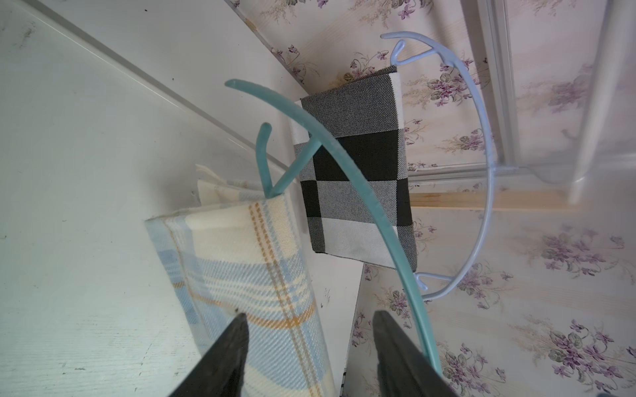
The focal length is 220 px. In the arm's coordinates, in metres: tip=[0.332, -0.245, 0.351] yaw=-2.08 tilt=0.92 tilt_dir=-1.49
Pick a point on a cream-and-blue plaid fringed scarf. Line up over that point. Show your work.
Cream-and-blue plaid fringed scarf: at (233, 252)
Going straight down, the gripper lands at: (227, 276)
Error right in the picture: about 0.002 m
Error up in the picture: about 0.015 m
Picture right, in the arm's axes = (cos(yaw), sin(yaw)) = (cos(-2.08), sin(-2.08)) = (-0.487, -0.873)
Picture up, in the arm's axes = (-sin(yaw), cos(yaw)) = (0.873, -0.487)
Move = error right * picture right + error up * picture up = 0.002 * (-0.487, -0.873) + 0.015 * (0.873, -0.487) = (0.012, -0.009) m
Target = tip + move = (0.332, -0.245) + (0.012, -0.009) = (0.344, -0.254) m
Length of the move = sqrt(0.012^2 + (-0.009)^2) = 0.015 m
Lined up before the move (within 0.02 m)? 0.015 < 0.02, so yes
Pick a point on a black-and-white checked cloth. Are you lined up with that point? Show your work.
Black-and-white checked cloth: at (358, 109)
Going straight down, the gripper lands at: (227, 276)
Error right in the picture: about 0.236 m
Error up in the picture: about 0.173 m
Picture right, in the arm's axes = (cos(yaw), sin(yaw)) = (cos(-2.08), sin(-2.08)) = (-0.487, -0.873)
Picture up, in the arm's axes = (-sin(yaw), cos(yaw)) = (0.873, -0.487)
Move = error right * picture right + error up * picture up = 0.236 * (-0.487, -0.873) + 0.173 * (0.873, -0.487) = (0.036, -0.290) m
Target = tip + move = (0.332, -0.245) + (0.036, -0.290) = (0.368, -0.535) m
Length of the move = sqrt(0.036^2 + (-0.290)^2) = 0.292 m
Lined up (within 0.02 m)? 0.292 >= 0.02, so no
